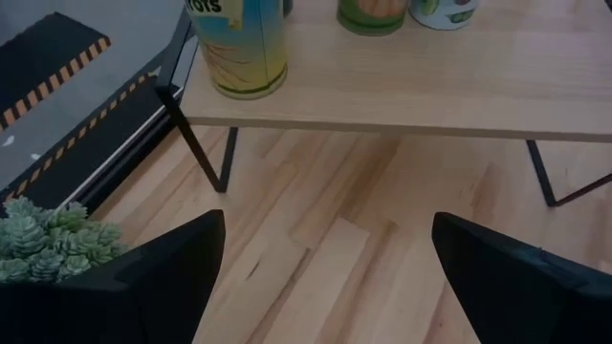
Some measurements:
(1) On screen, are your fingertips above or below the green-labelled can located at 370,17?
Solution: below
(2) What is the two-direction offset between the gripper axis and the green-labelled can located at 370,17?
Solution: right 4.6 centimetres and up 9.4 centimetres
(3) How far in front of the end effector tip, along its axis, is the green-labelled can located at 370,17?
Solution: 21.7 centimetres
